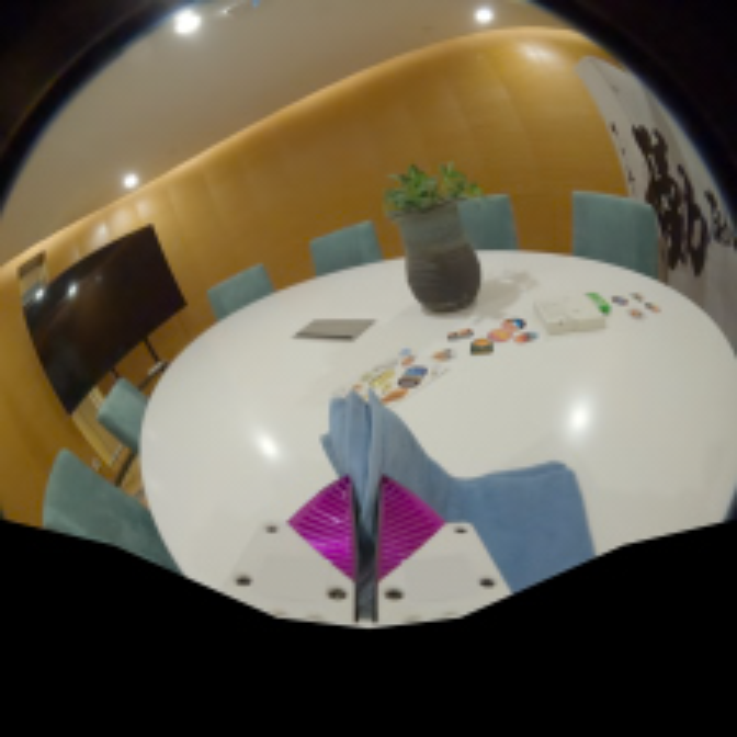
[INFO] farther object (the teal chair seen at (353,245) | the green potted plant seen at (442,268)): The teal chair
